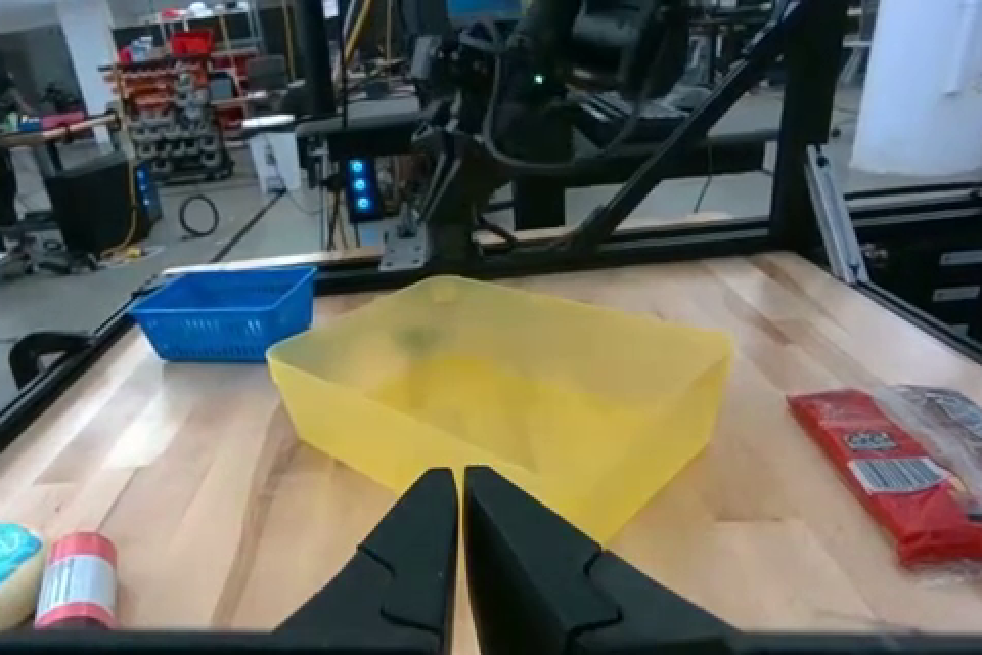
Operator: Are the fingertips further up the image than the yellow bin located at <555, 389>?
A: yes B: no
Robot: B
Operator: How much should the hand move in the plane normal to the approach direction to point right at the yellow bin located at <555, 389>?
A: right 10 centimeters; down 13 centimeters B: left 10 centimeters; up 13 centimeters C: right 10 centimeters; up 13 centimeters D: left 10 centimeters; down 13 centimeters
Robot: A
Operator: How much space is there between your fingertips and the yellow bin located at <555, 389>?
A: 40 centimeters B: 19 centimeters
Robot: A
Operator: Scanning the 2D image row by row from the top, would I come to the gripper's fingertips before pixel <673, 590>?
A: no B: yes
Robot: B
